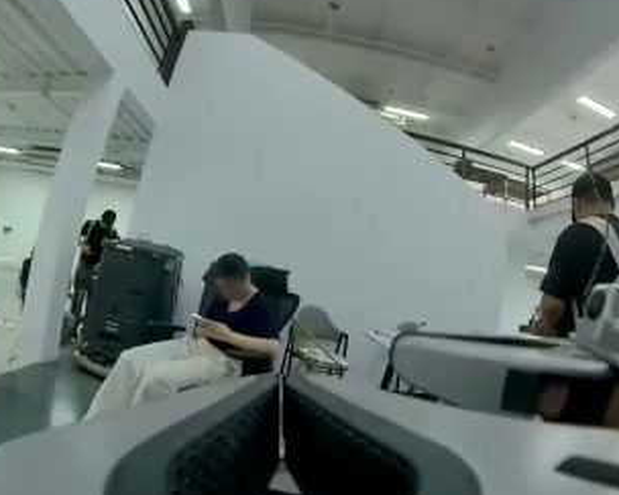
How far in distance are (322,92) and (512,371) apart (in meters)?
3.33

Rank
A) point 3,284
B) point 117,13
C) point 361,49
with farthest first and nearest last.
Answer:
point 361,49 → point 3,284 → point 117,13

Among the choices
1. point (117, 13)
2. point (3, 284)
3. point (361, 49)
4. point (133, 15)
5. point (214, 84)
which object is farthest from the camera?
point (361, 49)

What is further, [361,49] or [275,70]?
[361,49]

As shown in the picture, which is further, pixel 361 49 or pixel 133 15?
pixel 361 49

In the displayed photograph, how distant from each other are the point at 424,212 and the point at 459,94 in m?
5.34

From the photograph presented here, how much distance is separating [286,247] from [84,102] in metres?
2.11

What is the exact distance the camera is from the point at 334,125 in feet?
9.81

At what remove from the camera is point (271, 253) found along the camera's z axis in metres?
2.81

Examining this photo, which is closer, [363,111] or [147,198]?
[147,198]

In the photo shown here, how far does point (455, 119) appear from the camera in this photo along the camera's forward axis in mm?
7611

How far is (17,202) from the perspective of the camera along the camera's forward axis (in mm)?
3872

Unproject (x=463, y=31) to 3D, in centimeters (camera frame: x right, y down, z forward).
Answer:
(302.2, -400.8, 483.5)

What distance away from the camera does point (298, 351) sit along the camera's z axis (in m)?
2.22

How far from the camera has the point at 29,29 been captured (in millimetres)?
1515

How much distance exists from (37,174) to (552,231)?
860.1 cm

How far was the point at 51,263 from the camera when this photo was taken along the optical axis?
67.27 inches

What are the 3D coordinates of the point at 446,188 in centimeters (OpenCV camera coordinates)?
(146.9, -61.2, 314.8)

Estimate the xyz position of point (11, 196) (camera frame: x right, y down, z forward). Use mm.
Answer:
(-5134, -826, 3860)

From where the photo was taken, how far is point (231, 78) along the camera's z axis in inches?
113.60

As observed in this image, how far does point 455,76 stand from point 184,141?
20.162ft

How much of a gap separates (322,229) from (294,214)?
0.985ft

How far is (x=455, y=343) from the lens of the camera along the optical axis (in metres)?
0.15
